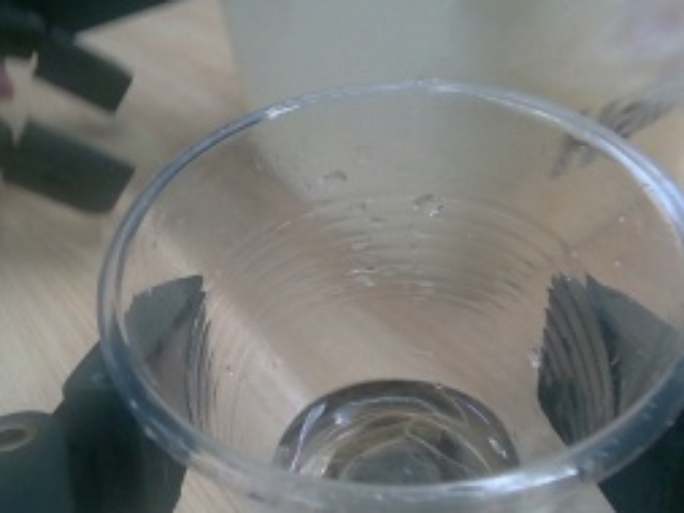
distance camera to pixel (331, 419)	0.152 meters.
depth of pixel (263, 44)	0.224 meters.
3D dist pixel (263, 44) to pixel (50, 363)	0.137 meters.
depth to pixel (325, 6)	0.187 meters.
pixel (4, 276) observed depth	0.222 meters.
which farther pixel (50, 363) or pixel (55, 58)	Pixel (55, 58).
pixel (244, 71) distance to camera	0.244 meters.
